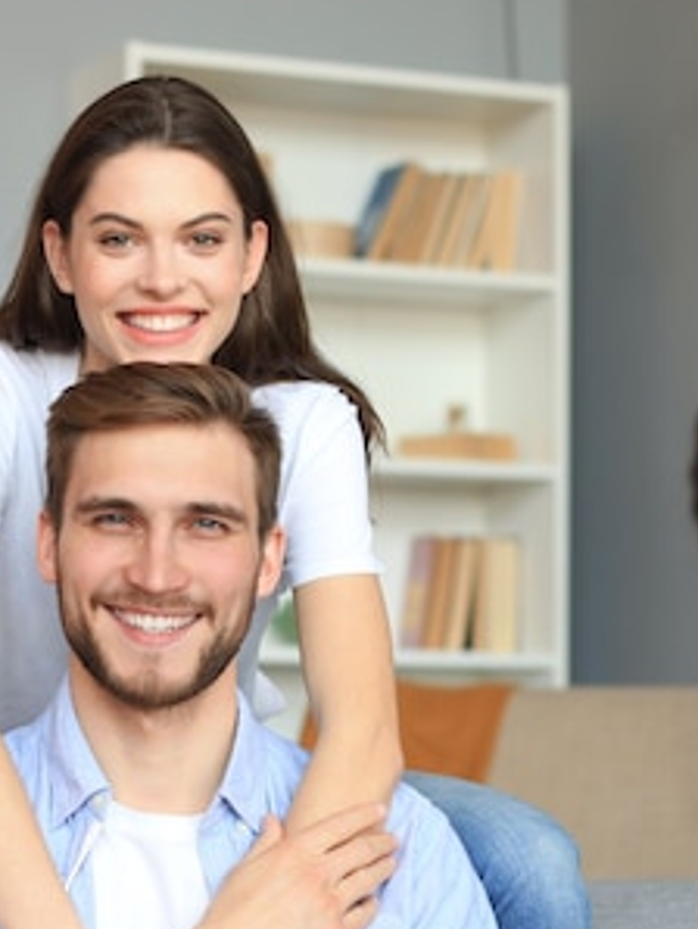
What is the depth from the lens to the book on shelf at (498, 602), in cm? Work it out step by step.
Edge pixels: (498, 536), (493, 653)
True span parallel to the image plane ~ 23.3 cm
Span in pixels = sqrt((498 - 493)**2 + (653 - 536)**2) = 117 px
Focal length ~ 2490 px
Depth = focal length * true span / span in pixels = 2490 * 23.3 / 117 = 495.9 cm
